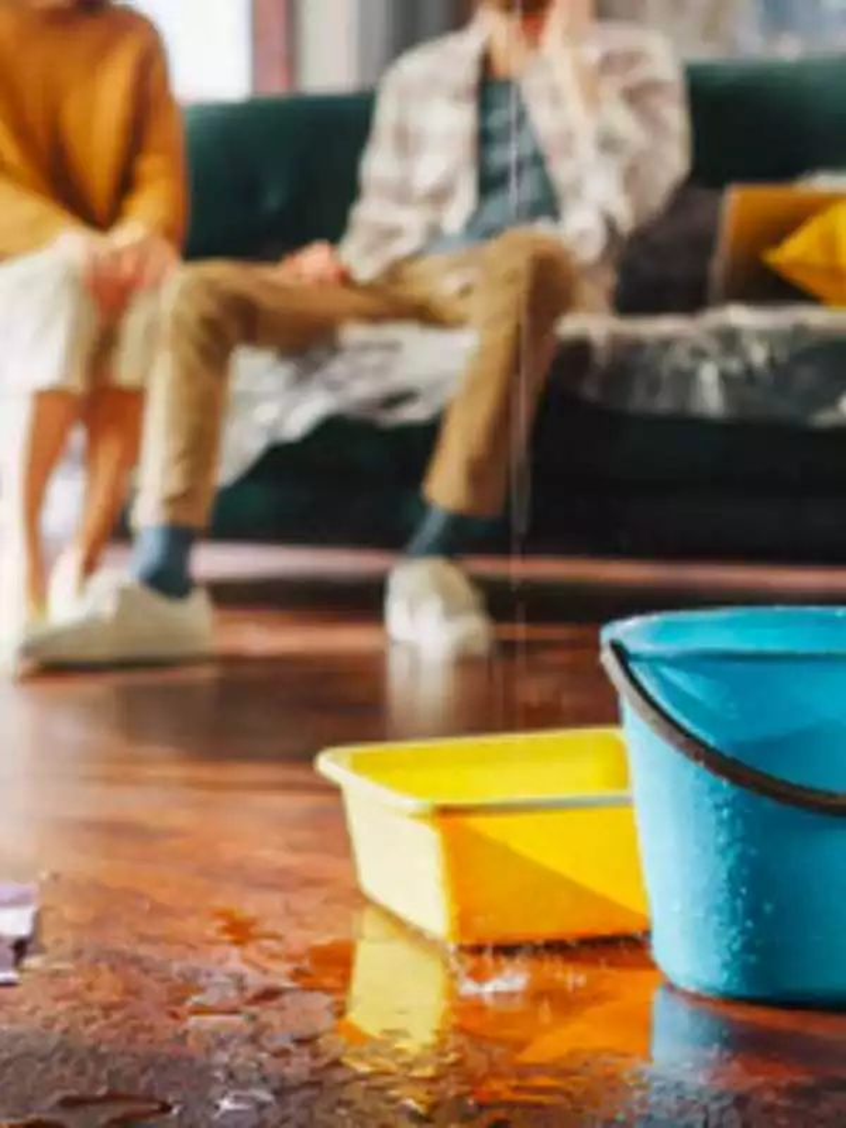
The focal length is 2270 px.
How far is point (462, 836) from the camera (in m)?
1.431
